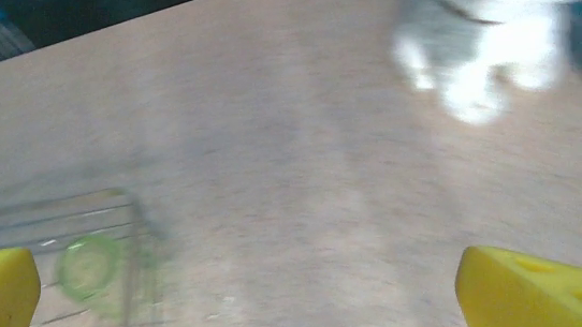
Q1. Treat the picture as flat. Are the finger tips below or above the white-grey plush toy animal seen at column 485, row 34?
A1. below

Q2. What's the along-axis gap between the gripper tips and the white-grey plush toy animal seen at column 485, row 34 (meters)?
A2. approx. 0.277m

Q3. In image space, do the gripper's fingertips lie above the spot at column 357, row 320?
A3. yes

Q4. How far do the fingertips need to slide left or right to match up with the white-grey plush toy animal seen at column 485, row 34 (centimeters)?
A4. 20.4cm to the right

